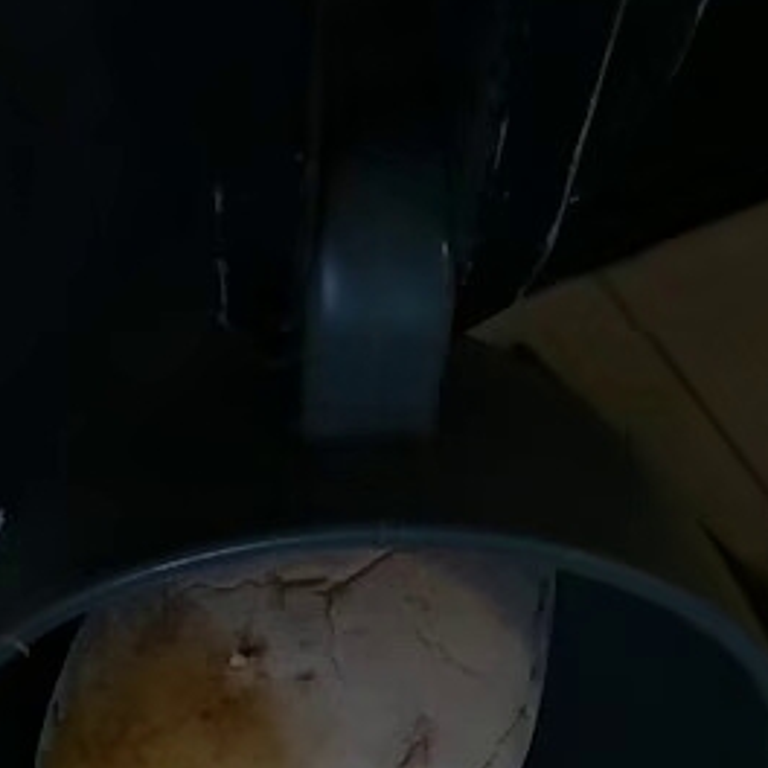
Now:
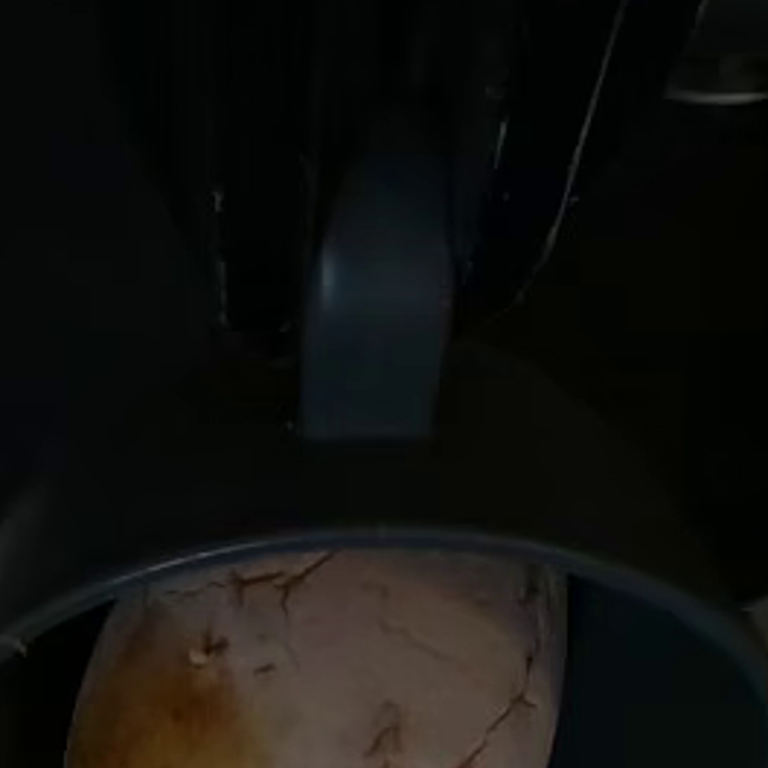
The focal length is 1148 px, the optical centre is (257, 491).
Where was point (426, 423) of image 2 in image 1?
on the gripper
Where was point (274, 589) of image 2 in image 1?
moved
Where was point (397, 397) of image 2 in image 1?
on the gripper
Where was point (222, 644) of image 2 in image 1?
moved
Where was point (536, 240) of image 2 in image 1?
on the gripper
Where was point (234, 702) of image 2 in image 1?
moved
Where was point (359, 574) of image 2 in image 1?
moved
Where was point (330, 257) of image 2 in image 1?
on the gripper
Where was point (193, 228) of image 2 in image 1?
on the gripper
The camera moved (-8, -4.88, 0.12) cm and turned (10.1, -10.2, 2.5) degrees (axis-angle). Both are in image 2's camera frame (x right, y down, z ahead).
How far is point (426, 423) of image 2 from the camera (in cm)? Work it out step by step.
Match in image 1: it moves with the camera, so can't triangulate
Depth: about 8.9 cm
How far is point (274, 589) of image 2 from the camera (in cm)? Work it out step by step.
Match in image 1: it moved, so can't triangulate
Depth: about 11.2 cm
